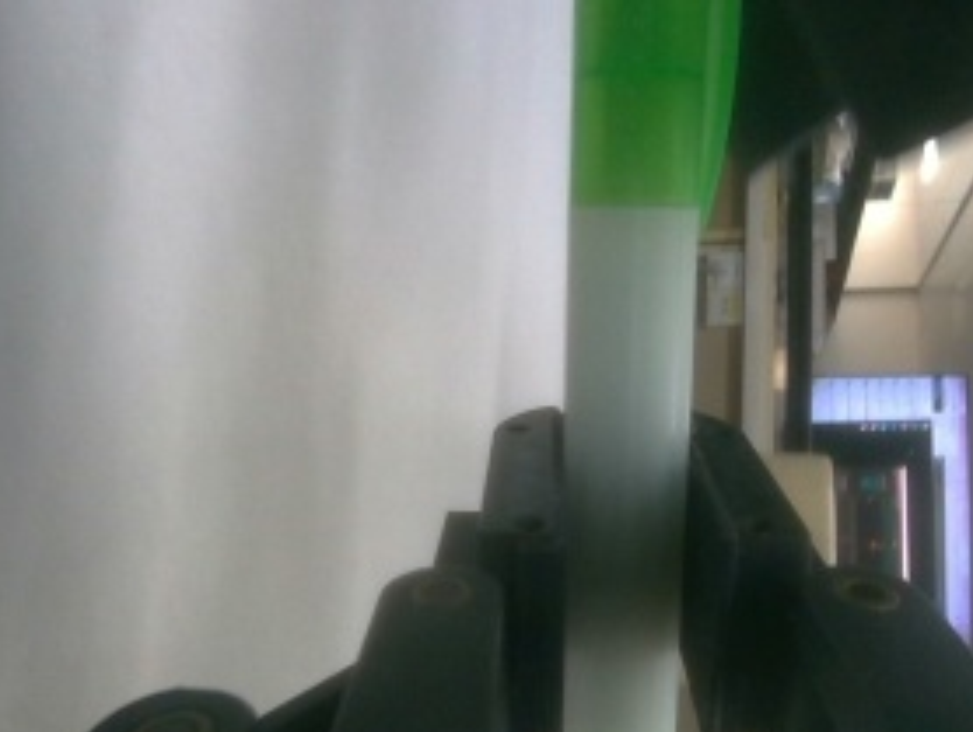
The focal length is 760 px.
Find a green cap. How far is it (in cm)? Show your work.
Position in the image: (652, 106)
Edges: (576, 104), (730, 108)
Span in pixels = sqrt((730 - 576)^2 + (108 - 104)^2) = 154 px
Actual span ≈ 1.6 cm
Depth = focal length * actual span / span in pixels = 760 * 1.6 / 154 = 7.9 cm
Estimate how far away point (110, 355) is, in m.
0.111
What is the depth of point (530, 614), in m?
0.074
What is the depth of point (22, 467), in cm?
9.8
